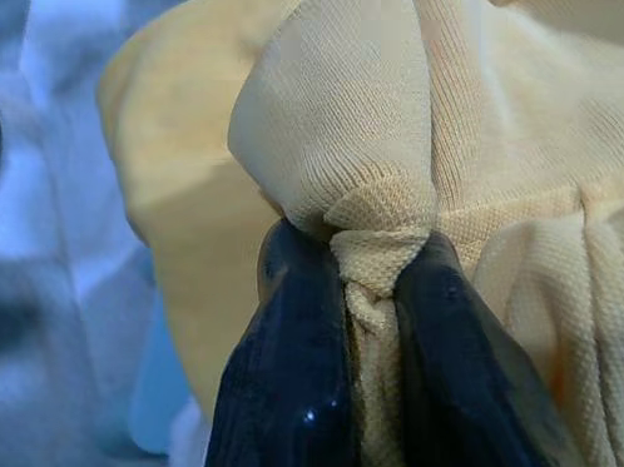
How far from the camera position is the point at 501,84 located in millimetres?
116

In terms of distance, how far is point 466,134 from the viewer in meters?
0.103

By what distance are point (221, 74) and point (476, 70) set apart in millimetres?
70

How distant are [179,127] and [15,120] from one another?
0.733 meters

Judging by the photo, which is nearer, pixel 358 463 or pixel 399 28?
pixel 358 463

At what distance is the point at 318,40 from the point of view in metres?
0.088

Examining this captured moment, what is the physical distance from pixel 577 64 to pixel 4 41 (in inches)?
34.27

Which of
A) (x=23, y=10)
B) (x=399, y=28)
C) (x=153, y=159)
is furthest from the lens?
(x=23, y=10)

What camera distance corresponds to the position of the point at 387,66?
84mm

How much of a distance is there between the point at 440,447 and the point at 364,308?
0.068 ft

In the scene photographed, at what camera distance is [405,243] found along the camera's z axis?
0.072 metres

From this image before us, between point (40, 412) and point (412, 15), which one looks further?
point (40, 412)

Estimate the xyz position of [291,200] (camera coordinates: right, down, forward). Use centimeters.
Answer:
(-0.3, -0.5, 8.0)

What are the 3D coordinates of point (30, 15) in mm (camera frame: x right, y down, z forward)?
(-441, -342, 793)

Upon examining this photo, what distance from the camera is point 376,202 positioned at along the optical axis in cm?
7.1

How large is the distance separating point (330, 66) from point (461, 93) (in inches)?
1.35

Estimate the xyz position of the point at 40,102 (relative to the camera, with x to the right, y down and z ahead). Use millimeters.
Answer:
(-406, -197, 760)

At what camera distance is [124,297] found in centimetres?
71.2

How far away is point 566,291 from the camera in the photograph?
0.072 meters

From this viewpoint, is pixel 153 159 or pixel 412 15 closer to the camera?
pixel 412 15

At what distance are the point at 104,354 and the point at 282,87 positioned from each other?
0.675m

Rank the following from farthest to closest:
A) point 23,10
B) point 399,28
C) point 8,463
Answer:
point 23,10, point 8,463, point 399,28

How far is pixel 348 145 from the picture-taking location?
0.248ft
